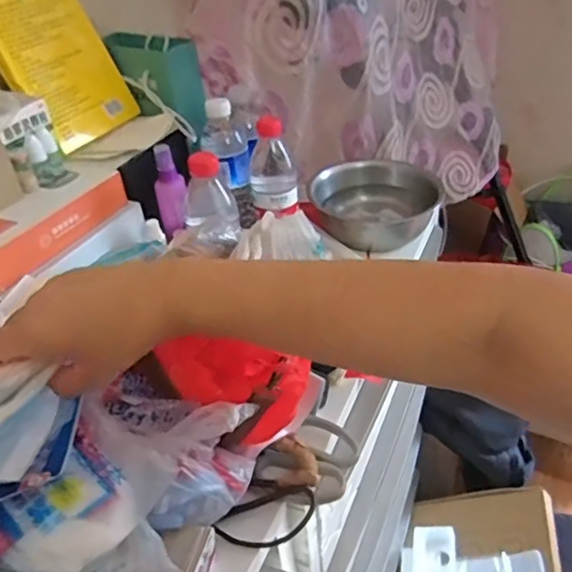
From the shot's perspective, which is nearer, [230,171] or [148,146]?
[148,146]

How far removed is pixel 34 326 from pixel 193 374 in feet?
0.50

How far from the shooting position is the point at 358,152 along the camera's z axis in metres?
0.91

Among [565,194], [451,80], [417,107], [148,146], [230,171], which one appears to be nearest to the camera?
[148,146]

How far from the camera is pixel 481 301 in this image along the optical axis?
0.32 meters

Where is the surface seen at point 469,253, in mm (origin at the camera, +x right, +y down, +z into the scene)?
(583, -103, 1716)

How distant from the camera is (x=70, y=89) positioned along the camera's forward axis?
2.390ft

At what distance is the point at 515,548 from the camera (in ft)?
3.55

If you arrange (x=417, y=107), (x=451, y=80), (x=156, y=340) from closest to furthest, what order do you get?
(x=156, y=340) < (x=417, y=107) < (x=451, y=80)

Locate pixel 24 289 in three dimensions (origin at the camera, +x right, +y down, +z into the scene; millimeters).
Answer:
(-245, 3, 568)

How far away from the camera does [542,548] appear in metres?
1.05

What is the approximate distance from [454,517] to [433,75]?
901 millimetres

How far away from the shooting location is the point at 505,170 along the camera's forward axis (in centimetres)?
170.4

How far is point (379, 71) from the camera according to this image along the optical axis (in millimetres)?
838

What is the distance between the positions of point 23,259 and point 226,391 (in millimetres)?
246

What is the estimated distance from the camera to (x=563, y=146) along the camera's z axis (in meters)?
1.63

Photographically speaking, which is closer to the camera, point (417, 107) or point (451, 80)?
point (417, 107)

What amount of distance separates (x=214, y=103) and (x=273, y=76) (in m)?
0.10

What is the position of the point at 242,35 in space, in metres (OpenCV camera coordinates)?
(-0.053, -0.319, 0.727)

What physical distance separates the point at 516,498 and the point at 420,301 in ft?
3.27

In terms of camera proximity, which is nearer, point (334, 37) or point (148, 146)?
point (148, 146)

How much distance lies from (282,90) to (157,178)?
23.1cm

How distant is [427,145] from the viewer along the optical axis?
1.05 metres
